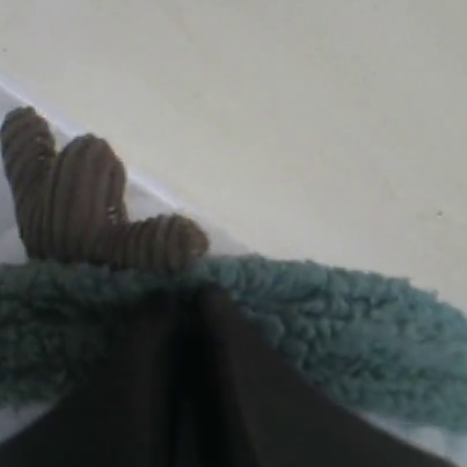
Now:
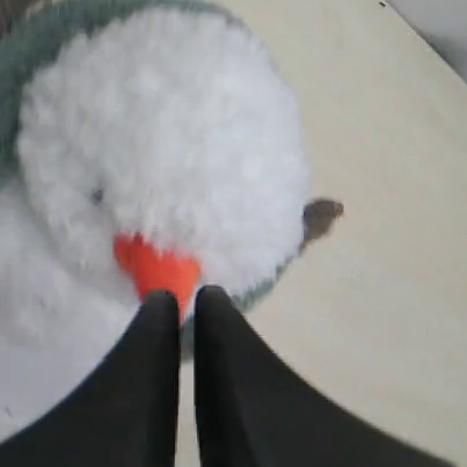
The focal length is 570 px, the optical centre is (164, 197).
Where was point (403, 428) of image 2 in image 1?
out of view
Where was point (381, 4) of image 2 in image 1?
out of view
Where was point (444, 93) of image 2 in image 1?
out of view
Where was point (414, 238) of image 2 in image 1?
out of view
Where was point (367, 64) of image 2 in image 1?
out of view
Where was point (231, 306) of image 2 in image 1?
on the gripper
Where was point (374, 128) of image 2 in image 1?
out of view
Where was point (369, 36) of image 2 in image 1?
out of view
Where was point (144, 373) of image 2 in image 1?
on the gripper
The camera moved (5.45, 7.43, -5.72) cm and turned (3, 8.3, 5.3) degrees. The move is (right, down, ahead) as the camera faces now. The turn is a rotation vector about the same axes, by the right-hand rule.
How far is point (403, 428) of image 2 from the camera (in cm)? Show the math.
In image 1: out of view, so can't triangulate
Estimated depth ≈ 47.2 cm
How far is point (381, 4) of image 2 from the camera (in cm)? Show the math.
In image 1: out of view, so can't triangulate
Estimated depth ≈ 49.2 cm
